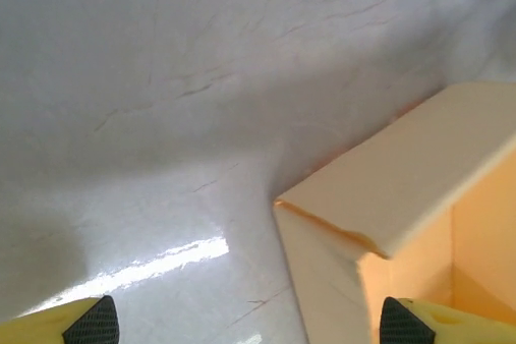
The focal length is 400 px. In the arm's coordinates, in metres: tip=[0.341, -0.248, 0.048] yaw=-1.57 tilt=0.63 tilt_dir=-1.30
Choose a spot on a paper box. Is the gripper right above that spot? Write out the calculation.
Paper box: pixel (492, 243)
Going straight down, the gripper lands at: (184, 261)
Offset right in the picture ≈ 0.150 m
Offset up in the picture ≈ -0.031 m (measured in the arm's xy plane; from this camera angle, the point appears above the landing spot)
Picture right, in the arm's axes = (cos(yaw), sin(yaw)) = (cos(-1.57), sin(-1.57)) = (0.001, -1.000)
Picture up, in the arm's axes = (-sin(yaw), cos(yaw)) = (1.000, 0.001)
Move = offset right × picture right + offset up × picture up = 0.150 × (0.001, -1.000) + (-0.031) × (1.000, 0.001) = (-0.031, -0.150) m
Goal = tip + move = (0.341, -0.248) + (-0.031, -0.150) = (0.310, -0.398) m
Distance to move = √((-0.031)² + (-0.150)²) = 0.153 m
Lined up (within 0.02 m)? 0.153 ≥ 0.02, so no
